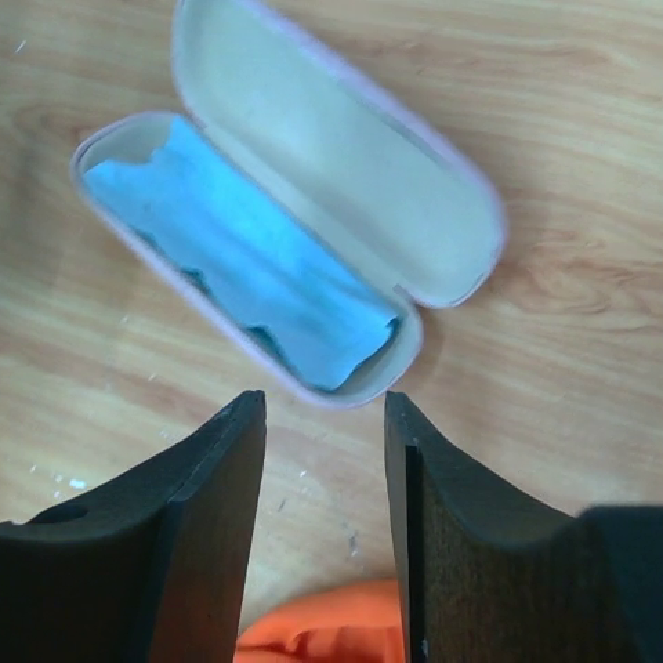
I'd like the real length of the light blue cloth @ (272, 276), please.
Around 5 inches long.

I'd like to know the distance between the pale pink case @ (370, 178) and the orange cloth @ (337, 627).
About 7 inches, straight-line.

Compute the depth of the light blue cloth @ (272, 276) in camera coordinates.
Approximately 10 inches.

